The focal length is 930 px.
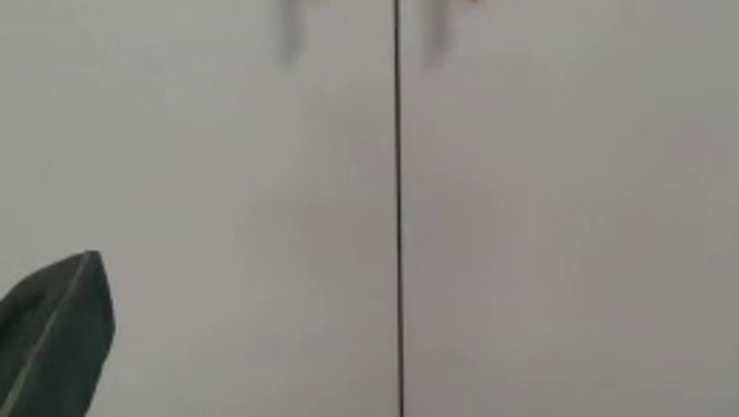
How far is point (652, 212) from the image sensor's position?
2.021ft

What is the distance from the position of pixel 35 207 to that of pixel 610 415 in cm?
46.6

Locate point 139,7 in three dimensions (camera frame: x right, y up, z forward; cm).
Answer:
(-13.4, 11.5, 55.2)

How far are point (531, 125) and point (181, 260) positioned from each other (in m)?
0.260

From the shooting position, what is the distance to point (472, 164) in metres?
0.601

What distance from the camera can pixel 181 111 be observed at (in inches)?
23.16

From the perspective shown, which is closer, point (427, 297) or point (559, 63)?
point (559, 63)

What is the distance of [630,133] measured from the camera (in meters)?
0.582

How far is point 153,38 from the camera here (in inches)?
22.17

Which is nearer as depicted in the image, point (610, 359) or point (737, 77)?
point (737, 77)

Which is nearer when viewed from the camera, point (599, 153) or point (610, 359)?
point (599, 153)

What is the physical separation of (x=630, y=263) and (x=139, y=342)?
369 millimetres

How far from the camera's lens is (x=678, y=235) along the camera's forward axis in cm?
62.6

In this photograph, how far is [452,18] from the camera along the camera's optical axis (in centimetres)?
54.6

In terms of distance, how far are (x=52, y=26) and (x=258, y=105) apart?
128 mm

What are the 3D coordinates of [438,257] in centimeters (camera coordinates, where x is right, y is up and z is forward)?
(4.8, -3.6, 64.4)

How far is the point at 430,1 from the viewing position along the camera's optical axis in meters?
0.540

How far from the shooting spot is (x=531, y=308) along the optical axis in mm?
667

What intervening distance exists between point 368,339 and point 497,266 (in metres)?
0.117

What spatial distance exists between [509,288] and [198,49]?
10.59 inches

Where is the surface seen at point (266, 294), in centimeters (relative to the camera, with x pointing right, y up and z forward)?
(-7.6, -6.4, 66.9)
